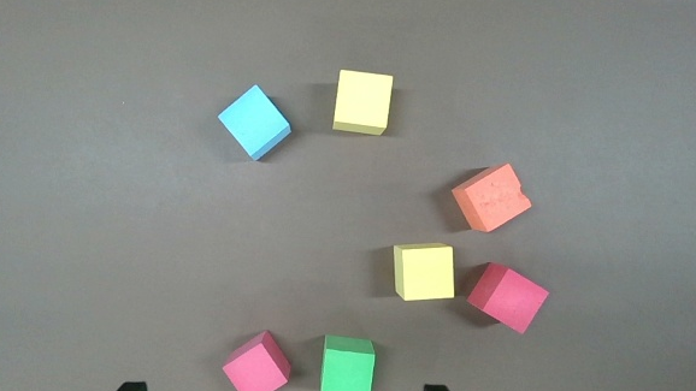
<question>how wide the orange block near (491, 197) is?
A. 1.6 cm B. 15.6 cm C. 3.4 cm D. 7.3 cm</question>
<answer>D</answer>
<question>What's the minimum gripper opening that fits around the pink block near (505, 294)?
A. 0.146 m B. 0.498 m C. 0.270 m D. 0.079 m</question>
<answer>D</answer>
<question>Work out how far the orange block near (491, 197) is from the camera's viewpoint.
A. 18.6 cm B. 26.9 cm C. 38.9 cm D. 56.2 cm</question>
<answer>D</answer>
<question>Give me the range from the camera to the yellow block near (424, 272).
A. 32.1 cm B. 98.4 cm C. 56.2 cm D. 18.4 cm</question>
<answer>C</answer>
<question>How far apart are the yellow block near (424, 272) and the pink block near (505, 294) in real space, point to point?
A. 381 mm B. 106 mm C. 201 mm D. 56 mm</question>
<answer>B</answer>
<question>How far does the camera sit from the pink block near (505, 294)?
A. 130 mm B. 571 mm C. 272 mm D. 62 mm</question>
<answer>B</answer>
